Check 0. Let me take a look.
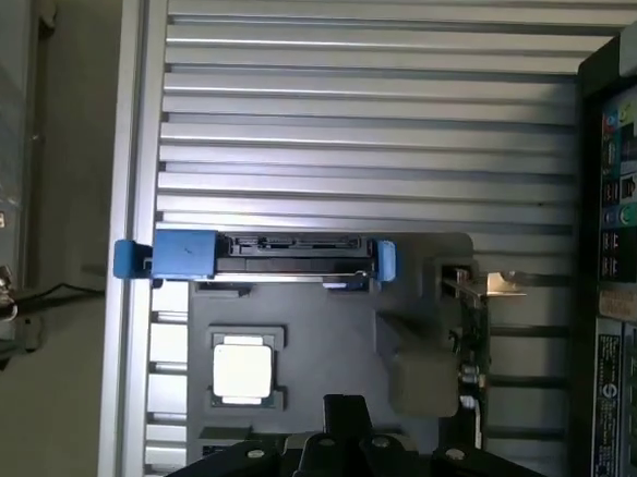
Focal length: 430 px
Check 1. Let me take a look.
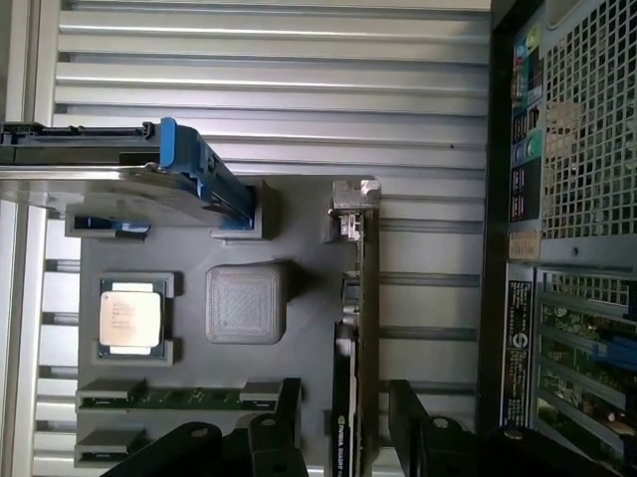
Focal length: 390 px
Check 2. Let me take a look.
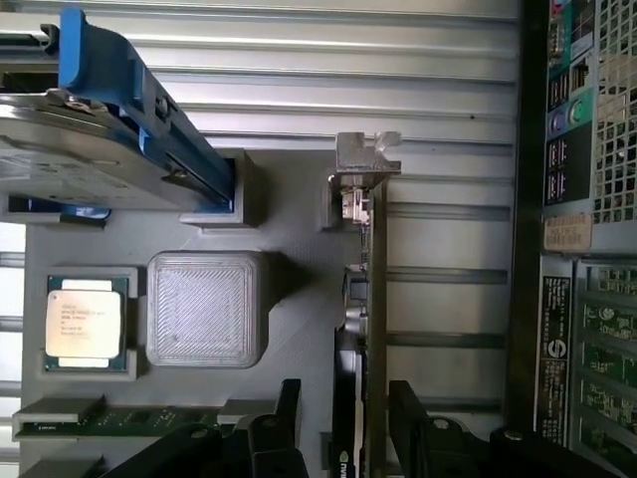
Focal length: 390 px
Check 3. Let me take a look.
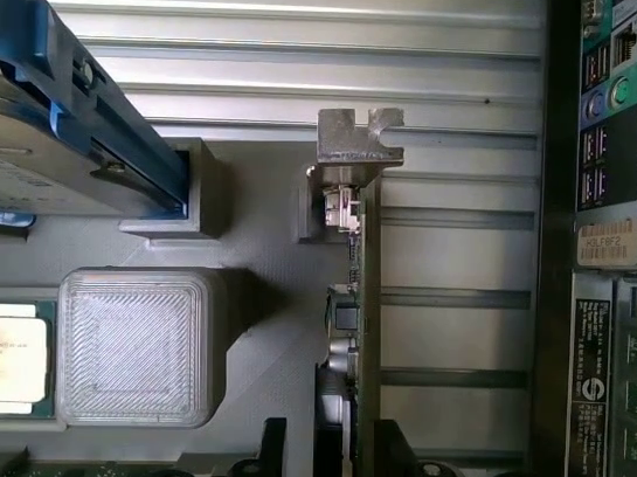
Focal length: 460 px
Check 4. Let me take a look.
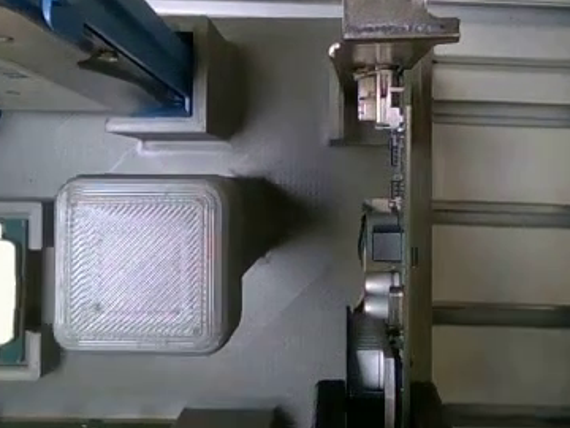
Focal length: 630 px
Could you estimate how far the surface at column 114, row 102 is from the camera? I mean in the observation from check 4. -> ~20.5 centimetres
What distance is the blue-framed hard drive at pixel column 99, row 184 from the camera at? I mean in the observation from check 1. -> ~14.9 centimetres
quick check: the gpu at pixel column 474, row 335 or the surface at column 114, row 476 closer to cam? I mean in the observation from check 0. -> the gpu at pixel column 474, row 335
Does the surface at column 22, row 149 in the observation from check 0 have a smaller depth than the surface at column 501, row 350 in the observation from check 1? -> no
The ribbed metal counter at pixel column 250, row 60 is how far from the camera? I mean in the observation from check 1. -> ~29.6 centimetres
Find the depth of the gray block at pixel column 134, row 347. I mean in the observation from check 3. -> ~7.8 centimetres
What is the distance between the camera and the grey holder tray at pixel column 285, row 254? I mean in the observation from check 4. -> ~24.1 centimetres
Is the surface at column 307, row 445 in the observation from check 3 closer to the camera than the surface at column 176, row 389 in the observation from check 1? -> yes
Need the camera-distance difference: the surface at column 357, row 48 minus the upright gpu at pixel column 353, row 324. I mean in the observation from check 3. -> ~8.7 centimetres
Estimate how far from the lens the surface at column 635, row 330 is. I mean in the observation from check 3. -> ~20.8 centimetres
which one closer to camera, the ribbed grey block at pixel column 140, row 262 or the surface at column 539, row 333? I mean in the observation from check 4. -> the ribbed grey block at pixel column 140, row 262
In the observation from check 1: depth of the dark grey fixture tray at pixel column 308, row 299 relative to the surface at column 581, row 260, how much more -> ~9.1 centimetres
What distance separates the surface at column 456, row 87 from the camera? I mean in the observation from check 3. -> ~23.8 centimetres
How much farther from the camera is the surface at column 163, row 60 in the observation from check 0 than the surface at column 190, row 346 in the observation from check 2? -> 25.4 centimetres
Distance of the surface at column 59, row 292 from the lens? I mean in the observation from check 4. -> ~10.2 centimetres
